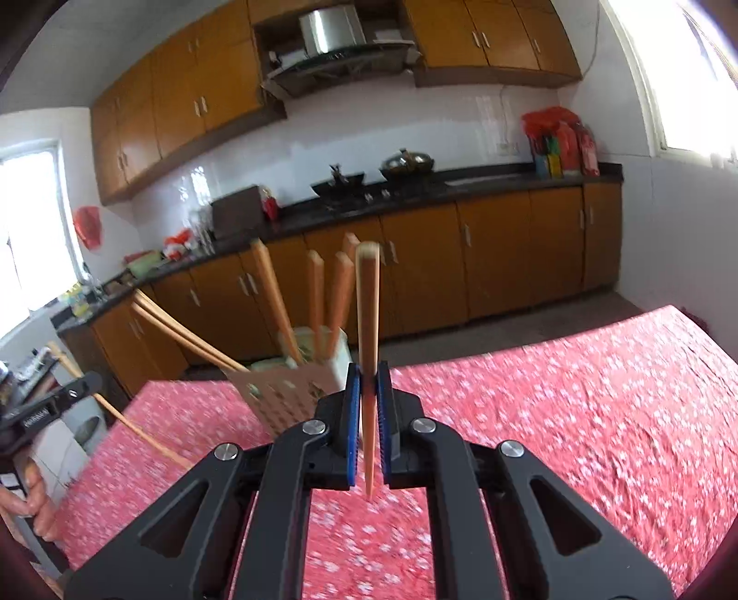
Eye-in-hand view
spatial distance the holder seen at (295, 393) to the point at (264, 183) - 1.9 meters
camera depth of the point at (336, 119) - 1.6 meters
additional distance the point at (419, 333) beyond the holder seen at (295, 393) - 1.4 meters
the point at (264, 183) observed depth - 1.8 meters
measured distance the point at (281, 268) to the point at (419, 333) - 0.9 meters
the point at (175, 303) z distance from camera - 1.5 meters
distance camera to the point at (486, 299) - 1.5 meters
the point at (180, 195)/the point at (281, 268) farther from lens - the point at (180, 195)
